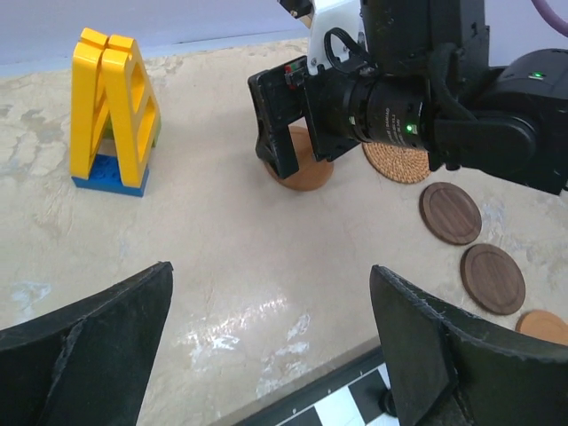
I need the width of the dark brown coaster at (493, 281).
0.092 meters.
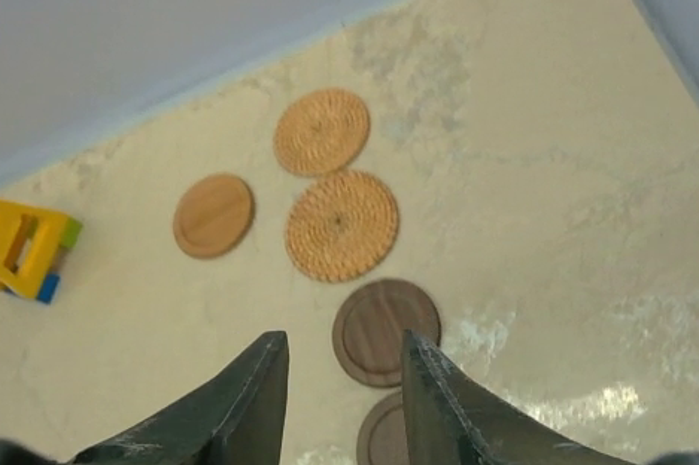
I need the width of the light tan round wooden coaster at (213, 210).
0.090 meters.
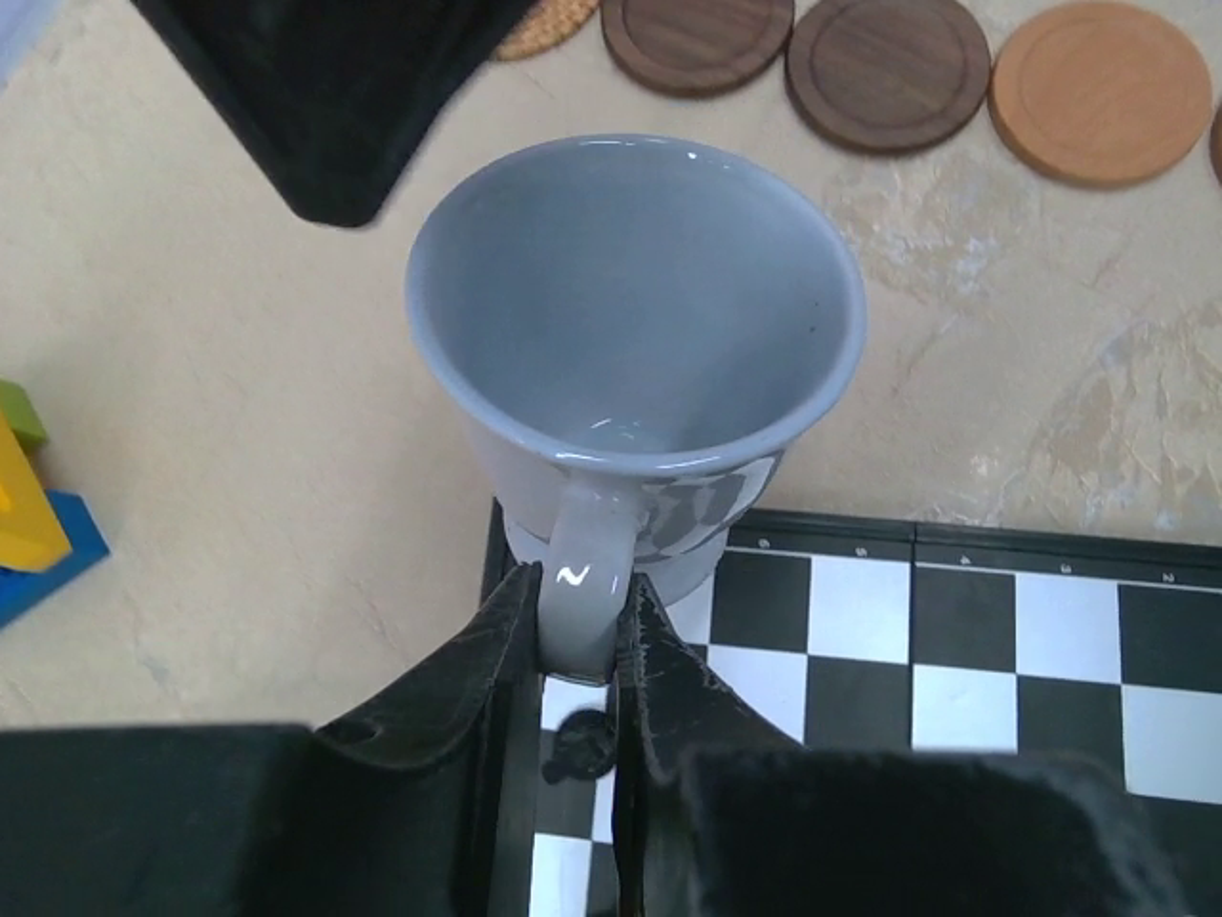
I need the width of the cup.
0.076 meters.
